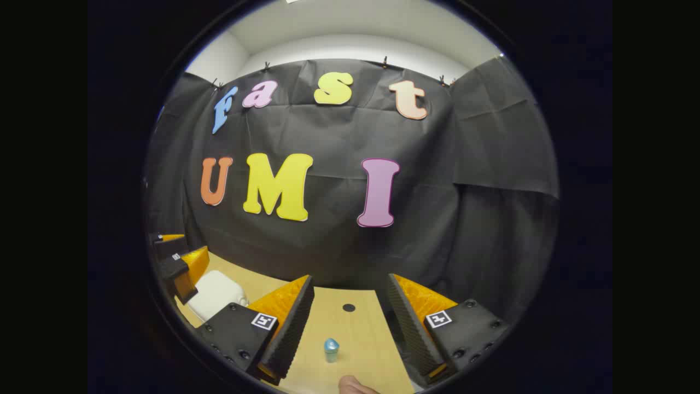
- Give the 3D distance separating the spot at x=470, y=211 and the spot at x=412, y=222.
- Roughly 13.0 inches.
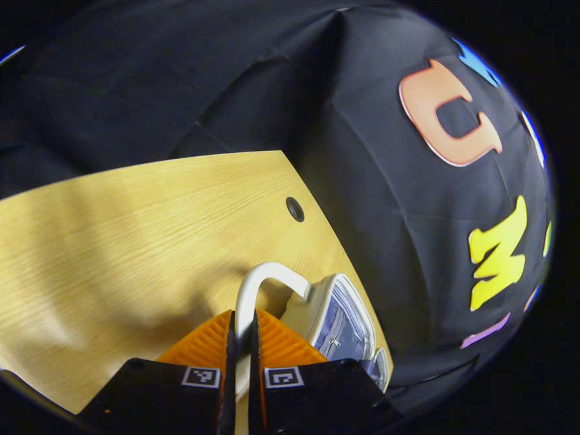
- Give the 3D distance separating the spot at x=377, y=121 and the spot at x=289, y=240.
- Roughly 14.6 inches.
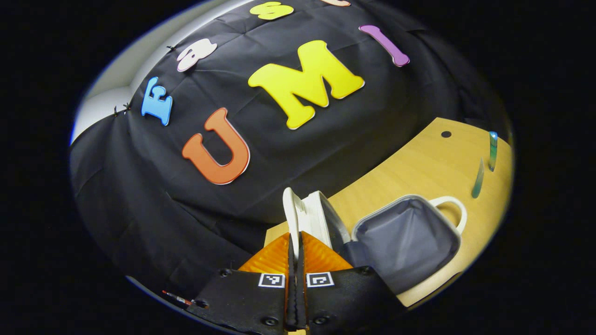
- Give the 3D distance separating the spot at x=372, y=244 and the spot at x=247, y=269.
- Roughly 14.9 inches.
